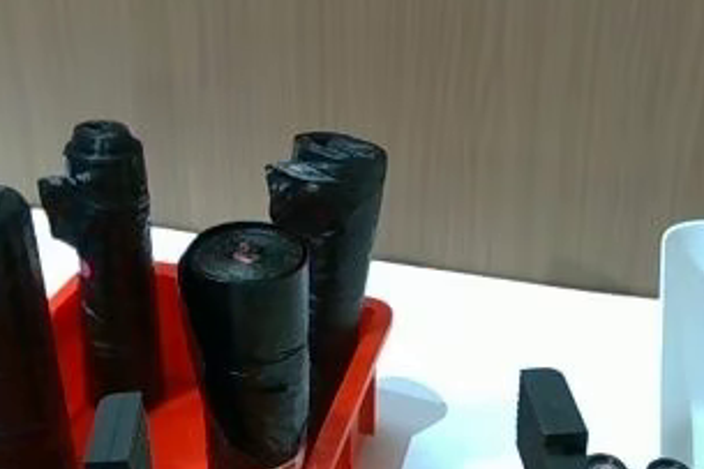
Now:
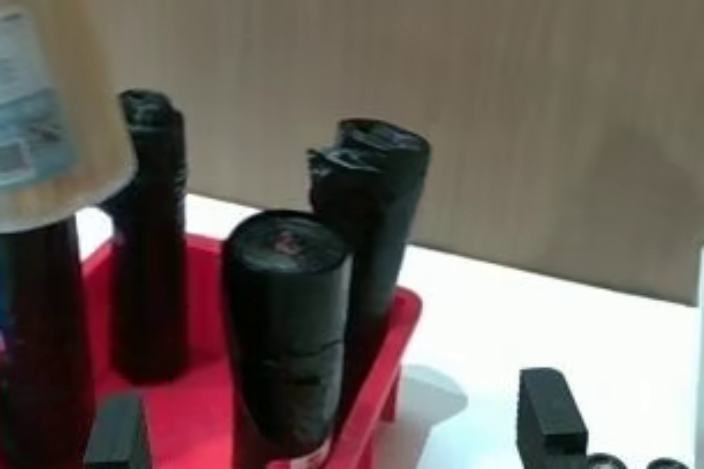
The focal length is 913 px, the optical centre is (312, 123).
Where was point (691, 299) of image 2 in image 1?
[651, 290]
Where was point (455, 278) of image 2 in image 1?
[425, 288]
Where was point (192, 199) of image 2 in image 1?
[160, 231]
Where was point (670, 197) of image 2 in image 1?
[632, 193]
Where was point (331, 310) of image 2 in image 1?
[292, 316]
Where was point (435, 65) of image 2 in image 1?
[391, 81]
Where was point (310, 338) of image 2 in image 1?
[273, 345]
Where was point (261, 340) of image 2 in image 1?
[225, 351]
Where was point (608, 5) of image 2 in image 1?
[554, 9]
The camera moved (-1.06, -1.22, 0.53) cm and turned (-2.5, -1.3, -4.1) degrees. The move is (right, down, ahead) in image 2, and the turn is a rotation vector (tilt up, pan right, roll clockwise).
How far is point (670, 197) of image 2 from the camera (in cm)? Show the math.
Same point in image 1: (632, 193)
Lens distortion: small
Without the rotation = (632, 193) rotated by (2.5, 1.3, 4.1) degrees = (650, 177)
Disparity in x = 650 - 670 = -20 px
Pixels from centre = 650 - 312 = 338 px
Depth = (focal length * move right - pixels from centre * move ahead) / disparity = (913 * (-1.06) - 338 * 0.53) / (-20) = (-967.78 - 179.14) / (-20) = -1146.92 / (-20) = 57.3 cm
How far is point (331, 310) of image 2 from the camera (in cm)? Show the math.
Same point in image 1: (292, 316)
Lens distortion: small
Without the rotation = (292, 316) rotated by (2.5, 1.3, 4.1) degrees = (301, 274)
Disparity in y = 274 - 310 = -36 px
Pixels from centre = 274 - 123 = 151 px
Depth = (focal length * move down - pixels from centre * move ahead) / disparity = (913 * (-1.22) - 151 * 0.53) / (-36) = (-1113.86 - 80.03) / (-36) = -1193.89 / (-36) = 33.2 cm
